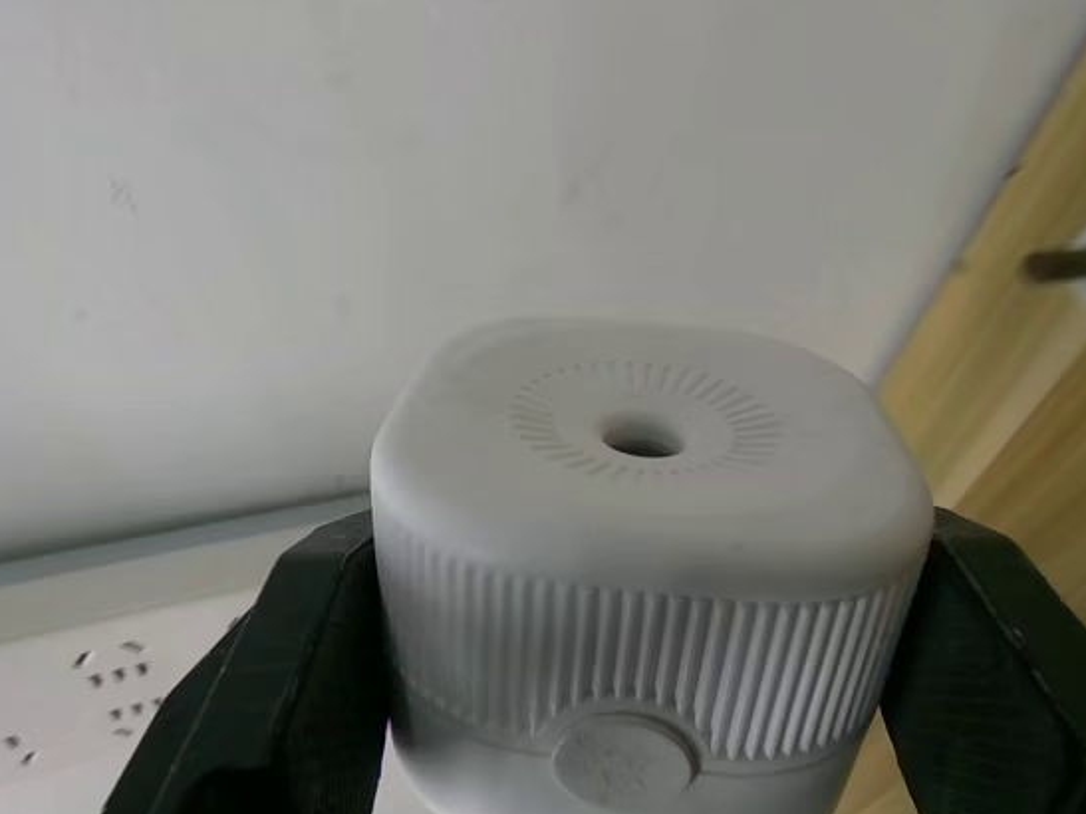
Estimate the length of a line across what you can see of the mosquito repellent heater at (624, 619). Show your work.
Actual size ≈ 5.0 cm
Edges: (386, 619), (904, 619)
Apparent size = 904 - 386 = 518 px
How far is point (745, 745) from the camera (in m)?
0.072
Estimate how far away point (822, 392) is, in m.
0.090
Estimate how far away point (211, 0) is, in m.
0.147
